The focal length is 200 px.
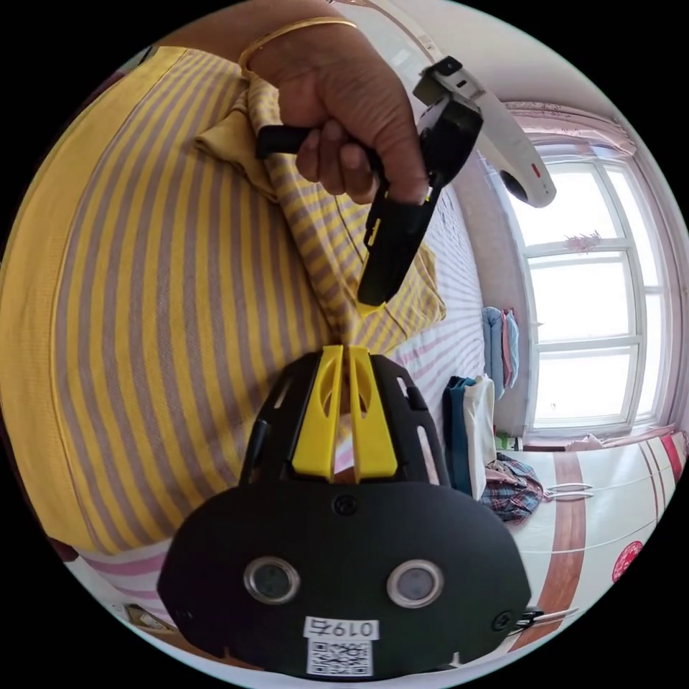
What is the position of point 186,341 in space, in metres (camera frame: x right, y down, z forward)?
(-0.119, -0.005, 0.122)

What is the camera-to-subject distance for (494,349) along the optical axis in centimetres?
151.1

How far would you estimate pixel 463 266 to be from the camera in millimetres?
1140

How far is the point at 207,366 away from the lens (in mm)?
133

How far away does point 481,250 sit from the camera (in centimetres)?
188.0

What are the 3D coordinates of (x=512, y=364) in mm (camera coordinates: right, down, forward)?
(1509, 145, 1462)

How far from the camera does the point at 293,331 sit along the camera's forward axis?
0.198m

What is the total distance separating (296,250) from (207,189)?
0.117 meters

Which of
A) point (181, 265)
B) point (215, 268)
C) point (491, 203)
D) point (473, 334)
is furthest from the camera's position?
point (491, 203)

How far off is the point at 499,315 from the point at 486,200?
4.962 feet

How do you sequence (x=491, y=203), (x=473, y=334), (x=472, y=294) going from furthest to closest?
1. (x=491, y=203)
2. (x=472, y=294)
3. (x=473, y=334)

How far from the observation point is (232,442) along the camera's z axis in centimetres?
13.8

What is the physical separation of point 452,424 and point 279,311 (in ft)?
2.188

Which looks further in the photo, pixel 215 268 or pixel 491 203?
pixel 491 203

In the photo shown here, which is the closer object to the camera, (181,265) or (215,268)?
(181,265)

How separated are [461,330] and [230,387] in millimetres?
1005

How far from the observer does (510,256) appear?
170.3cm

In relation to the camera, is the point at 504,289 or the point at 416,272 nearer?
the point at 416,272

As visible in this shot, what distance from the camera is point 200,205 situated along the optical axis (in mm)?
122

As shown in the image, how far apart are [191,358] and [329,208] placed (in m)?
0.262

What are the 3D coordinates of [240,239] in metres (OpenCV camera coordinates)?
(-0.099, -0.102, 0.157)

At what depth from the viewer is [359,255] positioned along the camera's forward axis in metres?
0.299
